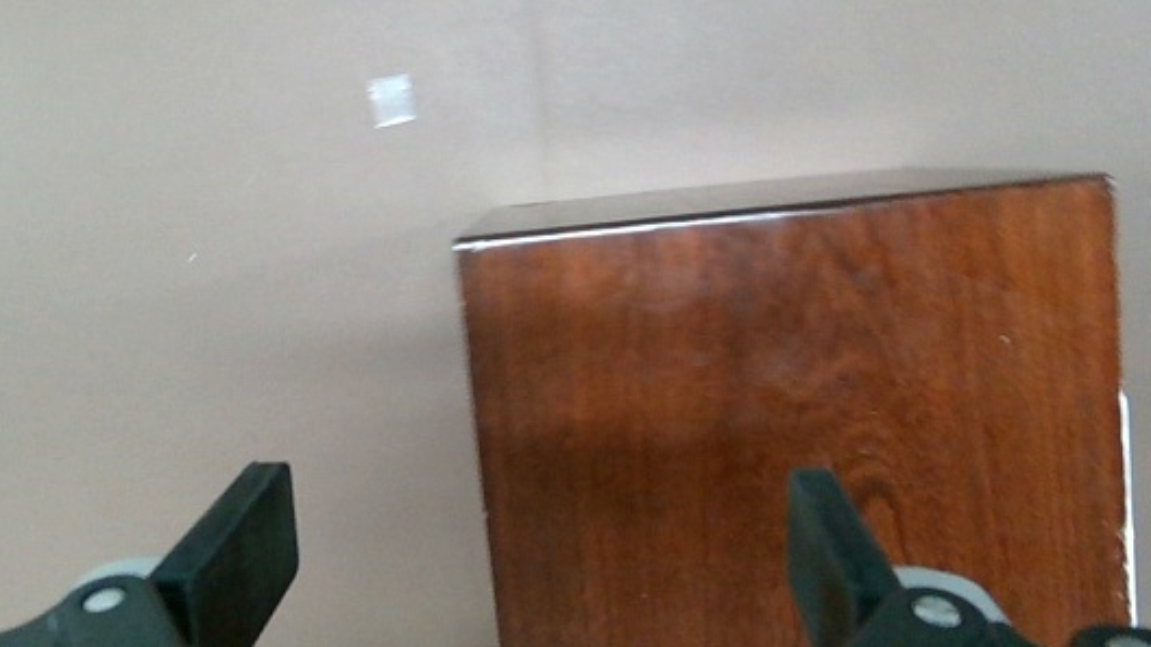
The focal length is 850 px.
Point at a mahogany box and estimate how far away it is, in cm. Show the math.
Position in the image: (794, 430)
Edges: (482, 485), (1121, 439)
Span in pixels = sqrt((1121 - 482)**2 + (485 - 439)**2) = 641 px
Actual span ~ 25.5 cm
Distance from the camera = focal length * actual span / span in pixels = 850 * 25.5 / 641 = 33.8 cm
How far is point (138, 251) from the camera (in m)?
0.55
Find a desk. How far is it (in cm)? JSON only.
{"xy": [151, 27], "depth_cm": 53.8}
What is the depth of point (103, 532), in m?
0.57
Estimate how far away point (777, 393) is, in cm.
33.5
